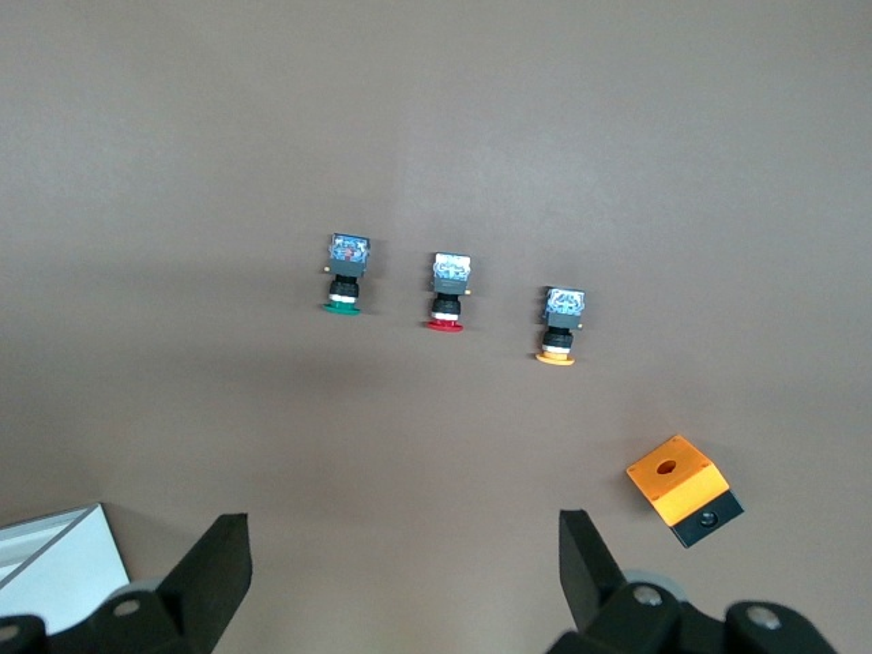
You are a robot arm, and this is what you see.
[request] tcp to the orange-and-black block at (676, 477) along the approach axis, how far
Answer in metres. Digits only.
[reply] 0.348
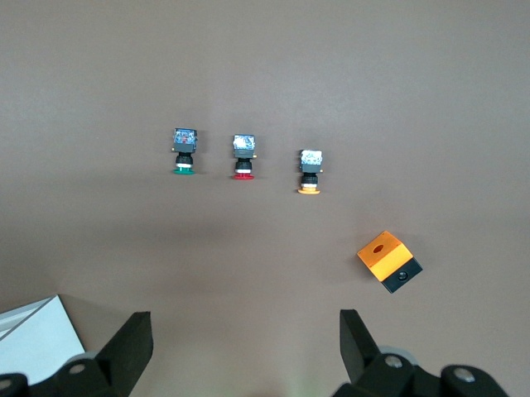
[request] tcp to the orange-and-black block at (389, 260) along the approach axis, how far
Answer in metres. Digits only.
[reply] 0.372
